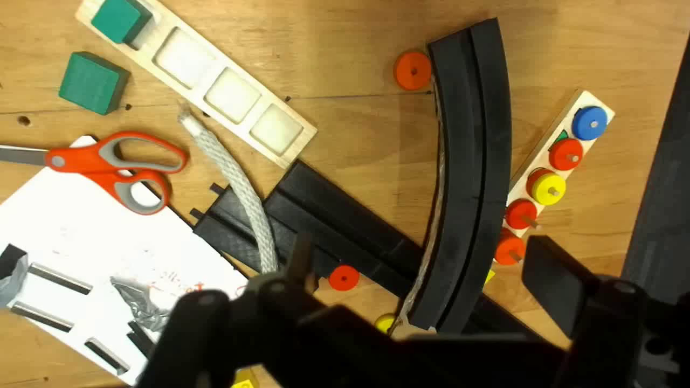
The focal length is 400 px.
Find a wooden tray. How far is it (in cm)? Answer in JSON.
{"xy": [199, 89], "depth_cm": 36.8}
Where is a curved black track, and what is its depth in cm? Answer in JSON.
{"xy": [469, 178], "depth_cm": 40.3}
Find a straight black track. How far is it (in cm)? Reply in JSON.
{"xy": [345, 215], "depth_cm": 43.6}
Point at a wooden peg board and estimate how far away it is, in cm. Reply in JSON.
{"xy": [522, 188], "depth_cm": 46.0}
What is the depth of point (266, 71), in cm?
37.8
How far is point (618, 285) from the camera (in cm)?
11.7
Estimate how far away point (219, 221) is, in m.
0.410
